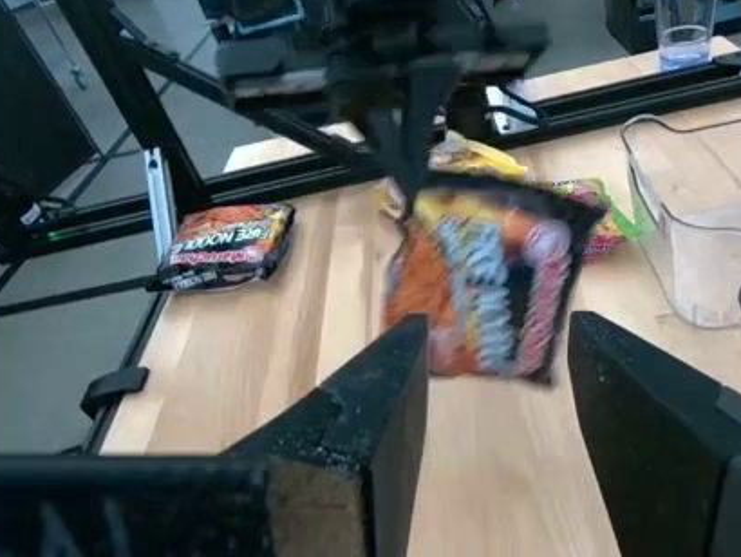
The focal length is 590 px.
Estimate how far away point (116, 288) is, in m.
2.104
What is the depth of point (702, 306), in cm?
45.4
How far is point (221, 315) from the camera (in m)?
0.577
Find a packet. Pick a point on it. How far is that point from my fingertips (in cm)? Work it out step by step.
Where the fingertips would meet: at (495, 335), depth ~ 10.9 cm
Packet: at (230, 246), depth ~ 61.5 cm
Ahead = object depth - fingertip depth = 61.5 - 10.9 = 50.6 cm
Right of the fingertips ~ -23.1 cm
Down from the fingertips ~ -0.7 cm
Straight-line distance = sqrt(ahead**2 + right**2 + down**2) = sqrt(50.6**2 + (-23.1)**2 + (-0.7)**2) = 55.6 cm
